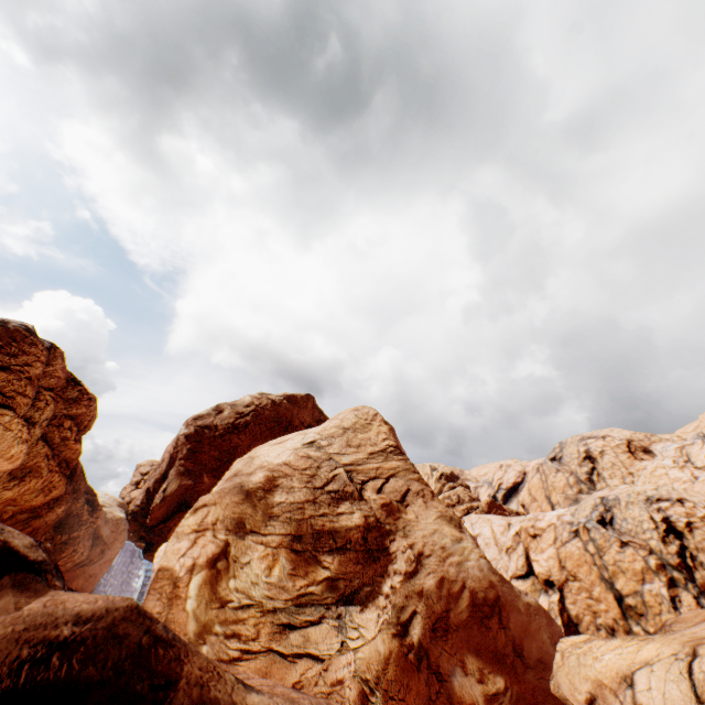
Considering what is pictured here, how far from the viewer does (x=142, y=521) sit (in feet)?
145

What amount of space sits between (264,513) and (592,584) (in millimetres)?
34780

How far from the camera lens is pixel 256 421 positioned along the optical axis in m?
51.3

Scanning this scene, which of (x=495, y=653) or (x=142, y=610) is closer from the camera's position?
(x=142, y=610)

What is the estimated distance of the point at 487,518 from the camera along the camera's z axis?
63.5 metres

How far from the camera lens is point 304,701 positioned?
5602mm

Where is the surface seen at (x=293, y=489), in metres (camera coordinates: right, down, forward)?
(-4.47, 10.41, 26.77)

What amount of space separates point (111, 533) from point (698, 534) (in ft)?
193

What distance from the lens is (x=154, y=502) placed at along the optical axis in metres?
42.5

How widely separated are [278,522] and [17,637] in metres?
23.5

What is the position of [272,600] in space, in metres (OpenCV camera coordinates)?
(-4.91, 15.27, 21.67)

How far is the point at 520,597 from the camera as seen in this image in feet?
75.4

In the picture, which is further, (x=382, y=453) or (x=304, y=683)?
(x=382, y=453)

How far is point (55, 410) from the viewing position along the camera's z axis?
85.0ft

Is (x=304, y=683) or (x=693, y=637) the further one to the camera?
(x=304, y=683)

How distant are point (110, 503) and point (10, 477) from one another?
72.6 feet

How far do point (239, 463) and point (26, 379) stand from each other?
16.6m

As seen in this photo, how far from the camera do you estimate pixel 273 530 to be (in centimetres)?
2488

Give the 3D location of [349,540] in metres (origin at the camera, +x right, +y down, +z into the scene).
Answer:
(-0.19, 13.02, 24.44)

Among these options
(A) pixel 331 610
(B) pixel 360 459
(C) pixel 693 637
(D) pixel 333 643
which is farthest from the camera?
(B) pixel 360 459

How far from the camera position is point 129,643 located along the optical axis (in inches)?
167

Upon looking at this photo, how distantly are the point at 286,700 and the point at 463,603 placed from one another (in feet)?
68.7

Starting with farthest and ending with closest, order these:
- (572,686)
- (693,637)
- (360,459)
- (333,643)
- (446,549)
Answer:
(360,459)
(446,549)
(333,643)
(572,686)
(693,637)
